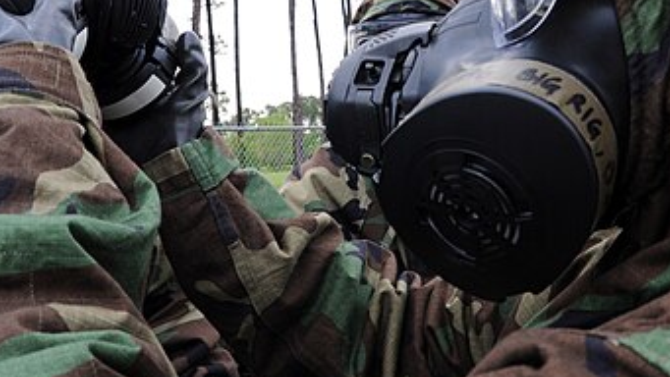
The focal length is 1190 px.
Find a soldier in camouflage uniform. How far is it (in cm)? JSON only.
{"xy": [325, 163], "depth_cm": 244.9}
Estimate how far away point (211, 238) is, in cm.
97.5
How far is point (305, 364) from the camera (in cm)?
98.5
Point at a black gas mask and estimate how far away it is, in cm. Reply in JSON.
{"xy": [498, 103], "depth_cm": 61.4}
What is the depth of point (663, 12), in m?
0.61
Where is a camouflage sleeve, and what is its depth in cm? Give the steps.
Location: (313, 285)
Edges: (148, 167), (466, 372)
Size in the image = √((466 - 148)² + (372 - 167)²) = 378 px
Actual size ≈ 31.6 cm
Depth = focal length × actual size / size in the image = 1190 × 31.6 / 378 = 99.5 cm
